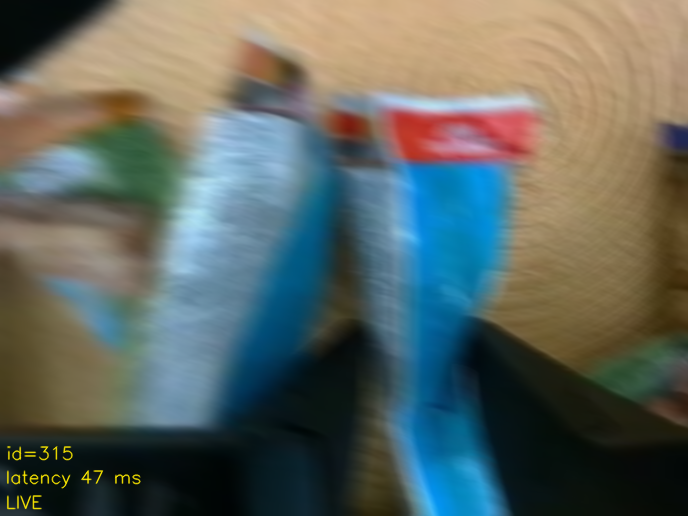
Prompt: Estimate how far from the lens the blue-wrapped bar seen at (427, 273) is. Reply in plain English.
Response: The depth is 9.3 centimetres.

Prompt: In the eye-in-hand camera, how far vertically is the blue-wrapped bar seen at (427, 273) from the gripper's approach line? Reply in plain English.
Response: Move 2.2 centimetres up.

